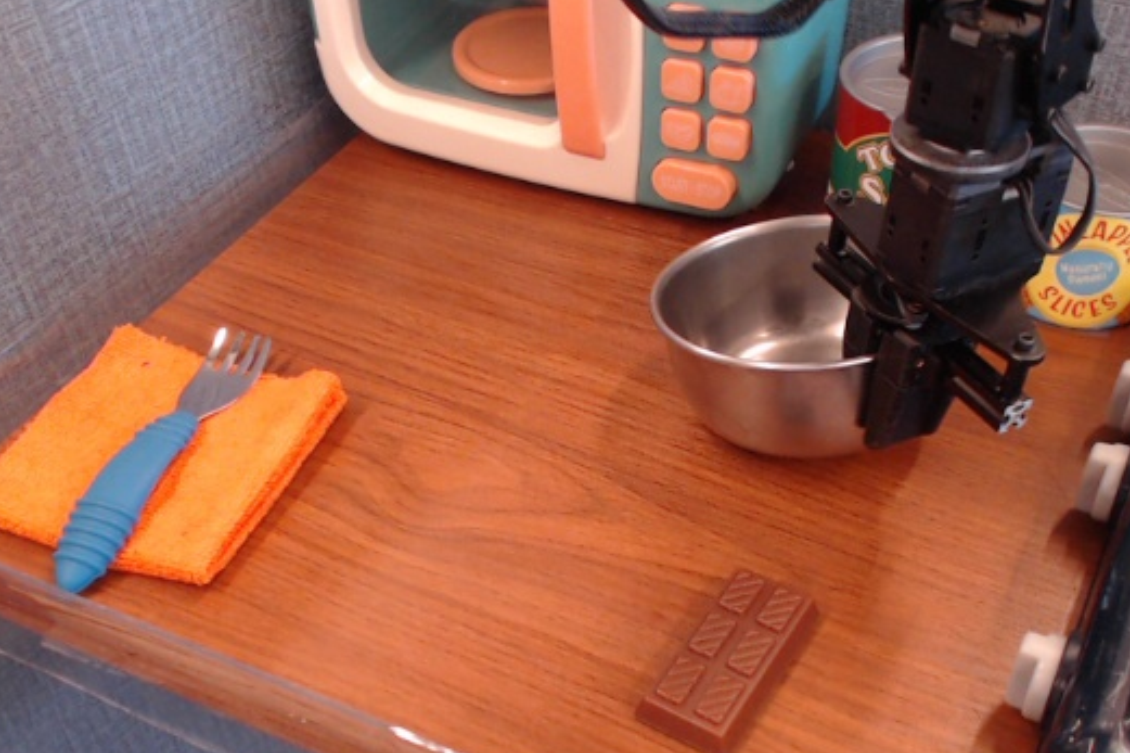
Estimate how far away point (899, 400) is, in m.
0.422
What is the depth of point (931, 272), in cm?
39.6
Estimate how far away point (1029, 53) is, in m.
0.356
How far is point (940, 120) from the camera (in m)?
0.373
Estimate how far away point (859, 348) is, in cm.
43.3
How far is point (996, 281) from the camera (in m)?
0.410
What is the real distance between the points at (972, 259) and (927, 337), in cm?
2.7
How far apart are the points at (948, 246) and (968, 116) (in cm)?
3.9
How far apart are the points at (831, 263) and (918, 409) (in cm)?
5.8
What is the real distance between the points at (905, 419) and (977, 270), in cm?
5.3
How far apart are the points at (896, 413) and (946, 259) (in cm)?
5.5
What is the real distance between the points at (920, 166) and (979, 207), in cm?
2.5
